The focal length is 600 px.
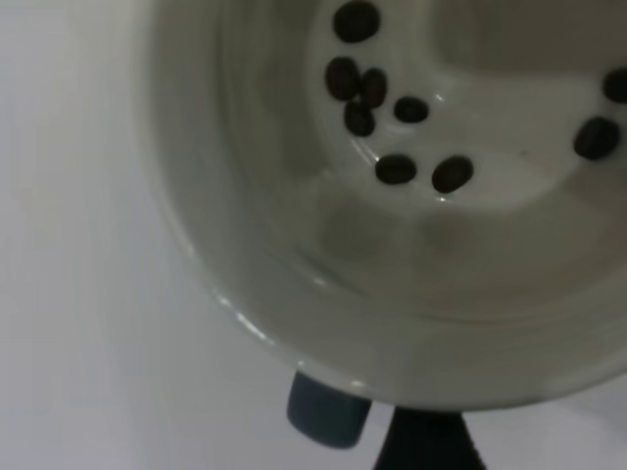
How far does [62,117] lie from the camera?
223mm

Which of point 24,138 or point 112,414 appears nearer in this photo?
point 24,138

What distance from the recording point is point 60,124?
0.225 m

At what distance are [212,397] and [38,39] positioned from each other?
0.151 meters

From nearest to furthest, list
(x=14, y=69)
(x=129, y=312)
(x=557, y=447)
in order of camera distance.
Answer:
(x=557, y=447)
(x=14, y=69)
(x=129, y=312)

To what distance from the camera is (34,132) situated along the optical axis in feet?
0.755

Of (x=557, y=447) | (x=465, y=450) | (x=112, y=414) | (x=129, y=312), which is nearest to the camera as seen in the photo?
(x=465, y=450)

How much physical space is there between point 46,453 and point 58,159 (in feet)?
0.506

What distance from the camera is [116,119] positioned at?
0.216 meters

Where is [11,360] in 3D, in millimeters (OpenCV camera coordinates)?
(-142, 55, 279)

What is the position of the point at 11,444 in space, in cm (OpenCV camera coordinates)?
(-15.6, 10.2, 30.5)

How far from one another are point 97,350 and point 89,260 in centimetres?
4.0

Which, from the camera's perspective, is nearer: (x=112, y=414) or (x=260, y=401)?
(x=260, y=401)

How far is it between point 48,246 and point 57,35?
85 millimetres

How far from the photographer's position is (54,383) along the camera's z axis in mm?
279

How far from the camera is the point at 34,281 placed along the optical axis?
0.851 ft

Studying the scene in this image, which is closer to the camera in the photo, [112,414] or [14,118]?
[14,118]

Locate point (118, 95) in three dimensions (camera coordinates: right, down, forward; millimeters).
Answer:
(-71, -52, 212)

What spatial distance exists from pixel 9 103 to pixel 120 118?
0.161ft

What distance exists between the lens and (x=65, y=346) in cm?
26.8

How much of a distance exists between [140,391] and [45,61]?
139 millimetres

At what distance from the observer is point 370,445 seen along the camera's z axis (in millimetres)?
225

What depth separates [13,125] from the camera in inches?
9.14
